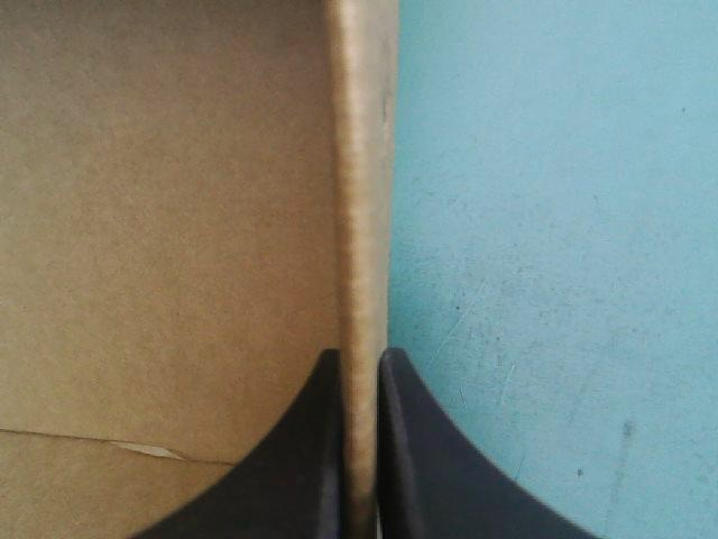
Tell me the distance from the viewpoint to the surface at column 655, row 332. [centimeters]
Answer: 34
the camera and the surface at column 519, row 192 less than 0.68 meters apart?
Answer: yep
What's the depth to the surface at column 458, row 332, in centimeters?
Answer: 36
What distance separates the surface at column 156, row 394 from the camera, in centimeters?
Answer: 20
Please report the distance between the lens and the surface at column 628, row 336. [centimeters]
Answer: 35
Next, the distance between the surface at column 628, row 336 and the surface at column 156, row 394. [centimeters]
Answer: 28
